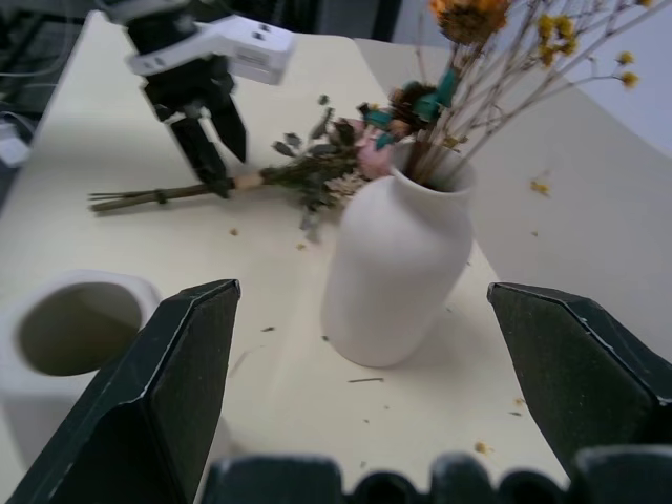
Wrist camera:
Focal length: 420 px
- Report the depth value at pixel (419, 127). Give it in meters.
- about 0.195 m
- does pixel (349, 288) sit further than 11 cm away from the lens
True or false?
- true
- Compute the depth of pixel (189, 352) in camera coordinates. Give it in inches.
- about 2.7 in
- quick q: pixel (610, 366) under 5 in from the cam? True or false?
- true
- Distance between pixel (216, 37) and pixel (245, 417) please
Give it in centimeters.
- about 25.4 cm
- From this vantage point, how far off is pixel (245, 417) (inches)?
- about 10.0 in
